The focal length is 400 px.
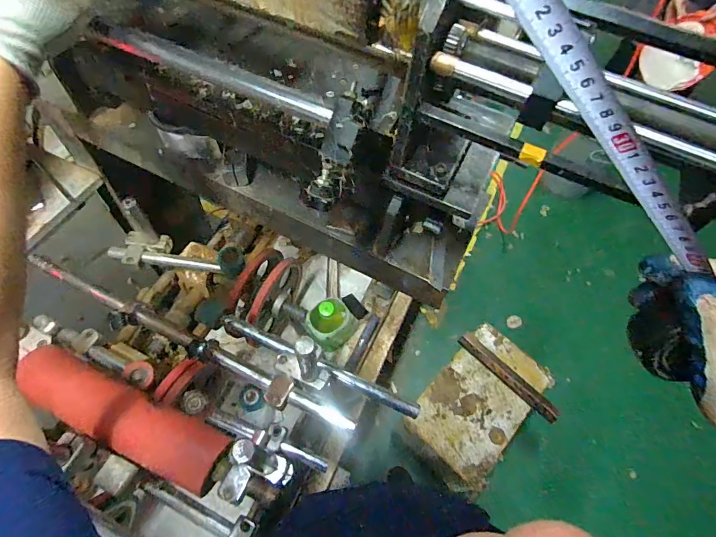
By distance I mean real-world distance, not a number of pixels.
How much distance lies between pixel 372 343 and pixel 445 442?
0.49 meters

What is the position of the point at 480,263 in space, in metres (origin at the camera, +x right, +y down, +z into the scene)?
(0.576, -0.023, 1.890)

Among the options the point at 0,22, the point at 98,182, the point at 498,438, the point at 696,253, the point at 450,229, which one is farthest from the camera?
the point at 498,438

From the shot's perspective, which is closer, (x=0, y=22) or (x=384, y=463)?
(x=0, y=22)

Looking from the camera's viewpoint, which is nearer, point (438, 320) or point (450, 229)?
point (450, 229)

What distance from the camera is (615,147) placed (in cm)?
21.0

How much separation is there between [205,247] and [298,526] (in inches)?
23.44

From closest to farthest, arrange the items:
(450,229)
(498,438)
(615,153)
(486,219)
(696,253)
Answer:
1. (615,153)
2. (696,253)
3. (450,229)
4. (498,438)
5. (486,219)

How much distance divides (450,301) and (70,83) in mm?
1521

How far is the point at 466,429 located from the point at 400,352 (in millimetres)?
437

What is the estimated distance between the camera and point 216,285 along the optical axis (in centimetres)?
92.3

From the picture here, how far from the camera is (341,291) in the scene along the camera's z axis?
43.83 inches

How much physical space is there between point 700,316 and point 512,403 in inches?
47.74

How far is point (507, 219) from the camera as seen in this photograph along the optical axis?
197.8cm

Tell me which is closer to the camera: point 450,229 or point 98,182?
point 450,229

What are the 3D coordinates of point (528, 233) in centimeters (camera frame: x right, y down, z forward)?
(81.2, -16.6, 192.2)

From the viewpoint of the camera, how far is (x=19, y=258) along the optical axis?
0.940 feet

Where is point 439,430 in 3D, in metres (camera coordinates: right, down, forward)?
(0.260, 0.519, 1.292)

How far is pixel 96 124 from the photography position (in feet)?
2.02

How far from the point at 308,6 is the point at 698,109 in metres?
0.31

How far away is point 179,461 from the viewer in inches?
22.31

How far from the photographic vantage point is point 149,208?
0.82 m

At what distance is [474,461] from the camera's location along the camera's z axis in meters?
1.26
